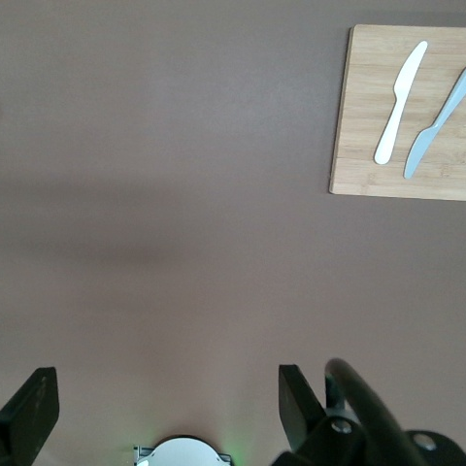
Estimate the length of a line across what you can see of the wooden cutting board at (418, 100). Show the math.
Actual size: about 24.0 cm
Edge pixels: (415, 197), (421, 28)
Size in the image = sqrt((421 - 415)^2 + (197 - 28)^2) = 169 px
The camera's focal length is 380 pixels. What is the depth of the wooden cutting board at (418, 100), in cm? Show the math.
Distance from the camera = focal length * actual size / size in the image = 380 * 24.0 / 169 = 54.0 cm
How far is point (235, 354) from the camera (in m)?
0.668
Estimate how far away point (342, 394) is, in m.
0.115
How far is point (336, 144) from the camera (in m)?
0.565
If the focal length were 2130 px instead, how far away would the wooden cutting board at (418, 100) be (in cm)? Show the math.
Distance from the camera = focal length * actual size / size in the image = 2130 * 24.0 / 169 = 302.5 cm
